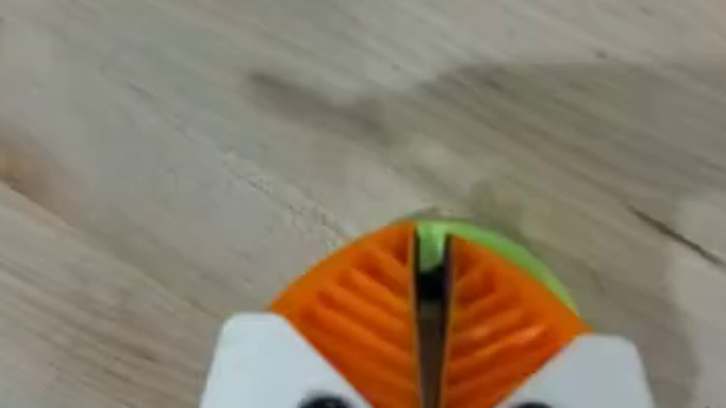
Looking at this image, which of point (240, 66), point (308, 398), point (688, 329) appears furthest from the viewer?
point (240, 66)

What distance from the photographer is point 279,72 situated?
234mm

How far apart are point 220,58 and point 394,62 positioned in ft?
0.178

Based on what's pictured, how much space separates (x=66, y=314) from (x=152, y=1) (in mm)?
103

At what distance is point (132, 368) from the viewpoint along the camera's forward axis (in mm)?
240

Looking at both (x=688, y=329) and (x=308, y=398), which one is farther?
(x=688, y=329)

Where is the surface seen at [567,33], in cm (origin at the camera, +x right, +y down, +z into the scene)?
(6.1, -5.1, 22.1)

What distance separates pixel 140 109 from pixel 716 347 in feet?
0.621

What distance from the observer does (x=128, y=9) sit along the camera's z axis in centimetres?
24.1

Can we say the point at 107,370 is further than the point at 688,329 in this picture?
Yes

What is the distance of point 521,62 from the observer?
0.731 feet

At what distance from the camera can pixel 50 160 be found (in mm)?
245

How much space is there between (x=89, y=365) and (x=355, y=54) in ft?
0.424

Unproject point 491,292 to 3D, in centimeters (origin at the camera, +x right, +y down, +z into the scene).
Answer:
(3.0, 2.0, 17.1)

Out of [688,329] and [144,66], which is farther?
[144,66]

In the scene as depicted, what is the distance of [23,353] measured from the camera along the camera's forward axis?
0.246 meters

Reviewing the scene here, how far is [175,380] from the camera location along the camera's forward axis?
0.781ft

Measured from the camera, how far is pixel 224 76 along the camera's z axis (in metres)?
0.236

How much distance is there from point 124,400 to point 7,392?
0.128 feet

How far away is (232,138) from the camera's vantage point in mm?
236

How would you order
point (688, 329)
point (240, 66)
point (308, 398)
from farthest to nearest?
1. point (240, 66)
2. point (688, 329)
3. point (308, 398)

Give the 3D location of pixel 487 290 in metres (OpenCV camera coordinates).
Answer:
(0.029, 0.020, 0.172)

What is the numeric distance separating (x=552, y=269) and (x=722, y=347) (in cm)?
5.4
